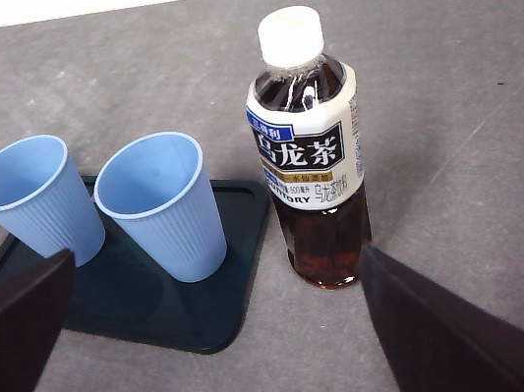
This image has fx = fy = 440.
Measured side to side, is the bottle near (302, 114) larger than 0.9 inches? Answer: Yes
